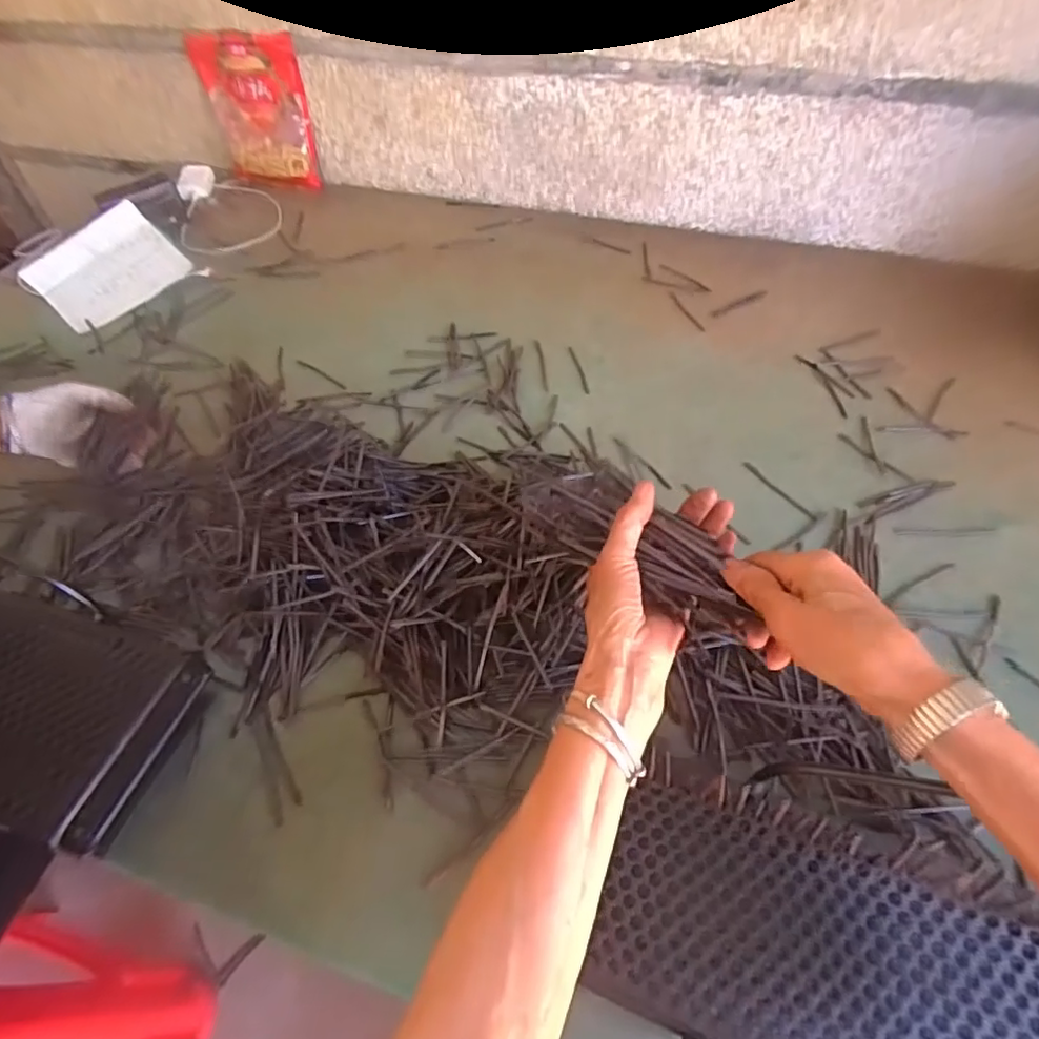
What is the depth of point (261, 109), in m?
1.045
